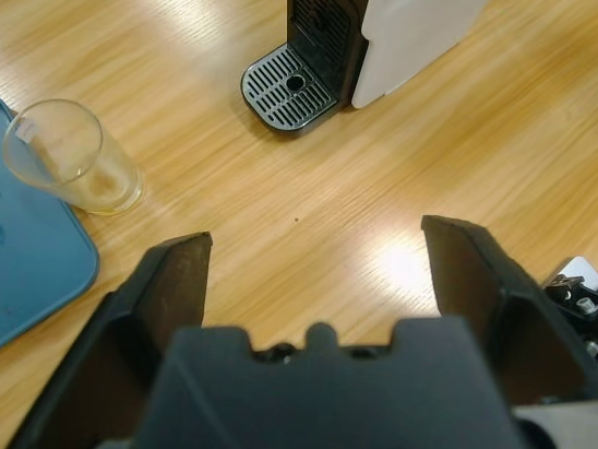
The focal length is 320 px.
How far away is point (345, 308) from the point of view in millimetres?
312

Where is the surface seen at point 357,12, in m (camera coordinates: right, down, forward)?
(0.043, -0.153, 0.250)

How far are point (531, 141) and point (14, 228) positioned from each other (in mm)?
551

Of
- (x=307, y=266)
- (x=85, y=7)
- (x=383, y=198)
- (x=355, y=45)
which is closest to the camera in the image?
(x=355, y=45)

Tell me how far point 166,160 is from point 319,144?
0.16m

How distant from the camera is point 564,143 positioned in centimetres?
37.5

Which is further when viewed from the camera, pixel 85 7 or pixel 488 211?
pixel 85 7

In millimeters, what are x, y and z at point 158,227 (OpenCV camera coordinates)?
(-137, 4, 325)

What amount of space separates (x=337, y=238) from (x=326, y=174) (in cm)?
7.1

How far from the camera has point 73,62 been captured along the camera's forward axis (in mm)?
367

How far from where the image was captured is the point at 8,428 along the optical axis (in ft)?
0.88

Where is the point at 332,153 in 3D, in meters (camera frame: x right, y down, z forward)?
(0.036, -0.076, 0.356)

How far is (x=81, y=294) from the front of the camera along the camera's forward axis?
0.984 feet

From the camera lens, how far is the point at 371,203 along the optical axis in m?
0.34

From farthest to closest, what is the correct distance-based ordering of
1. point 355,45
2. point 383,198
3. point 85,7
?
point 85,7 → point 383,198 → point 355,45

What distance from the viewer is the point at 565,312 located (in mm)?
294

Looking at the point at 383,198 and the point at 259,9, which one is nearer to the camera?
the point at 383,198

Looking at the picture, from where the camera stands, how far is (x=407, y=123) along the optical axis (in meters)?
0.37

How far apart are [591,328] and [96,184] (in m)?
0.45

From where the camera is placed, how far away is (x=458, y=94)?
0.38 meters

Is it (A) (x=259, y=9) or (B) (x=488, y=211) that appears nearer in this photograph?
(B) (x=488, y=211)

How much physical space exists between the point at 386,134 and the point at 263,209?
0.16m

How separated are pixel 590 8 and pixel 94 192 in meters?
0.64
